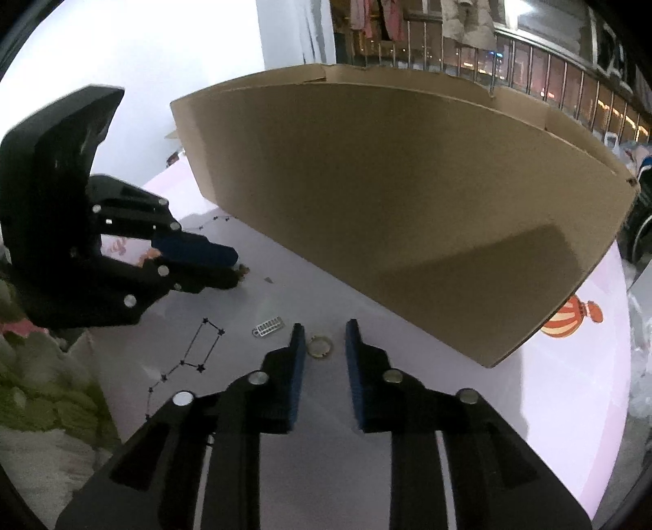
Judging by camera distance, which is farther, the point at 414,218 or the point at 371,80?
the point at 371,80

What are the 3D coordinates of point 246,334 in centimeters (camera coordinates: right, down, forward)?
(-4.3, 3.7, 13.5)

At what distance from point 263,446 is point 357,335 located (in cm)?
7.0

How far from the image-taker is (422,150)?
0.06 m

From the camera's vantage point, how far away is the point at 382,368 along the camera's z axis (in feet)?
0.27

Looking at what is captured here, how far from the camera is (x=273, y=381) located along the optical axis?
0.08 metres

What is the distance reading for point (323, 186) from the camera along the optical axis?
0.10 m

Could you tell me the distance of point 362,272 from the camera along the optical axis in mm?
131

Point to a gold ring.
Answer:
[319, 347]

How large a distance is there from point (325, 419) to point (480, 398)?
69mm

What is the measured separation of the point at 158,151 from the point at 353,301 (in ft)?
5.24

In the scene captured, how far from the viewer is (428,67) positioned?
4.754ft

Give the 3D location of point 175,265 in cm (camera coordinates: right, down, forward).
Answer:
(-8.5, -0.3, 12.8)

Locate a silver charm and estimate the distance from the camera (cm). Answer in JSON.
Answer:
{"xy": [269, 326], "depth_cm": 13.7}

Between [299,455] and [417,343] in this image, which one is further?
[417,343]

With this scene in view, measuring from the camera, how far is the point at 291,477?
8.3 centimetres

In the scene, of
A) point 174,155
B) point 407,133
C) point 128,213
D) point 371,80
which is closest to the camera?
point 407,133

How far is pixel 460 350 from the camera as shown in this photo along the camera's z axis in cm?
11.3

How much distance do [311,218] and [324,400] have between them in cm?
9.1
